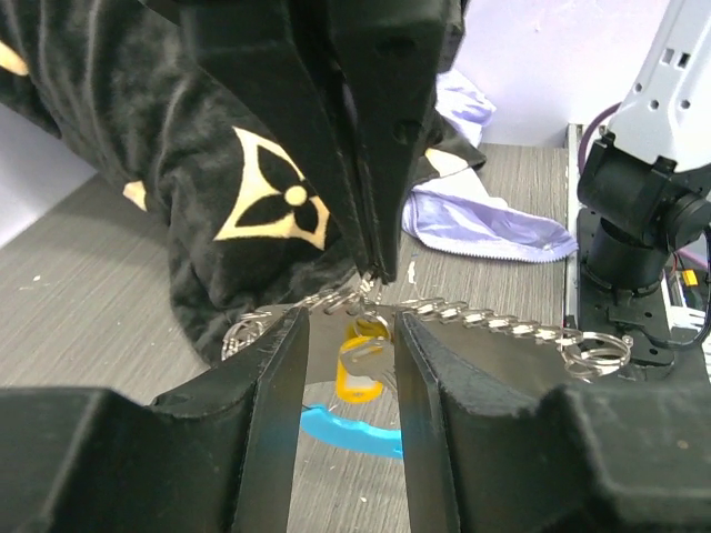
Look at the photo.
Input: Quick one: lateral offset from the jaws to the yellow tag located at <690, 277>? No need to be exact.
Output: Right 33 cm.
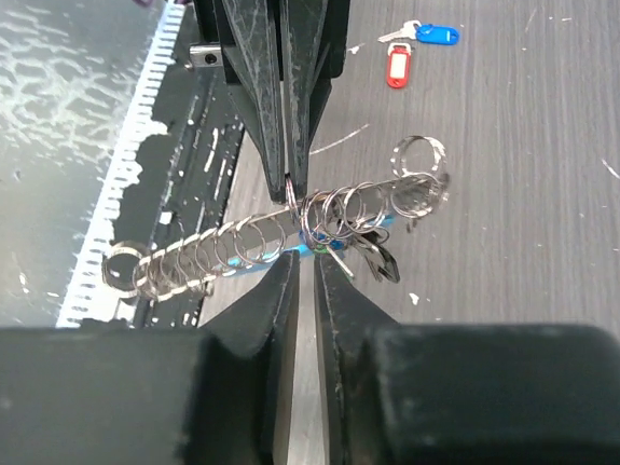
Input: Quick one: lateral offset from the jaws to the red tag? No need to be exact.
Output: Right 10 cm.
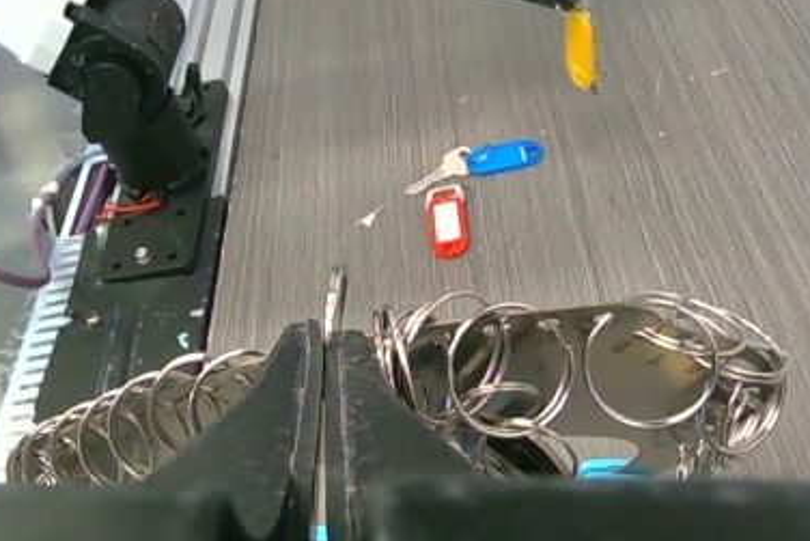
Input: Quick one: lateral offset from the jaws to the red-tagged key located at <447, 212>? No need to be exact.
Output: Right 7 cm.
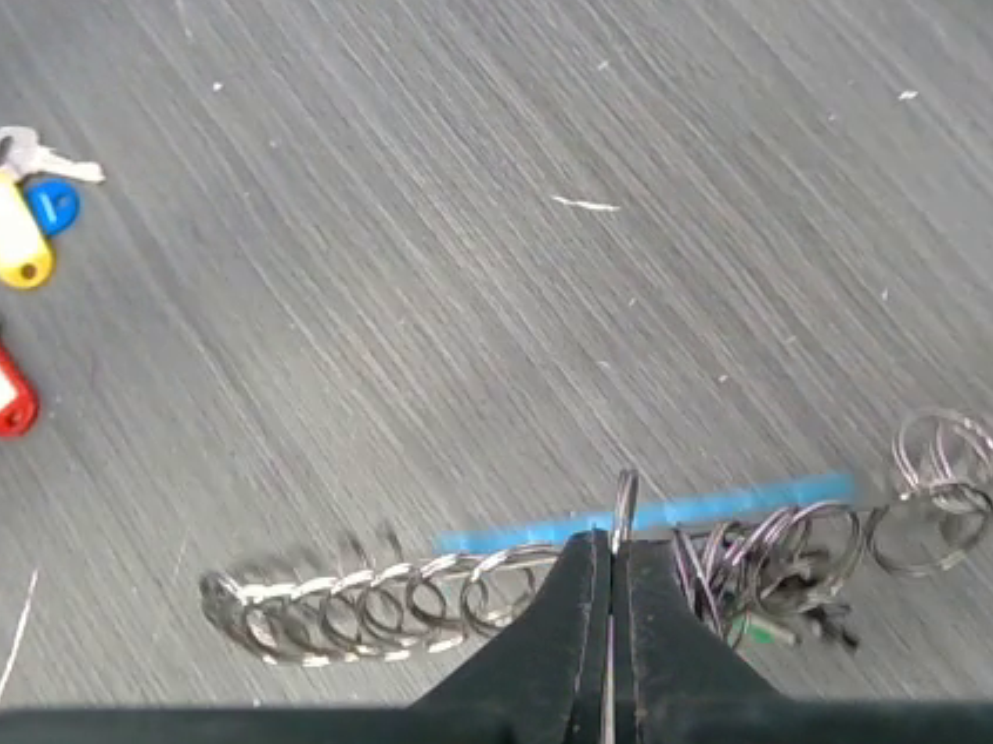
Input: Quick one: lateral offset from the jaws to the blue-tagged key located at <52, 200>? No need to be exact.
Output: Left 23 cm.
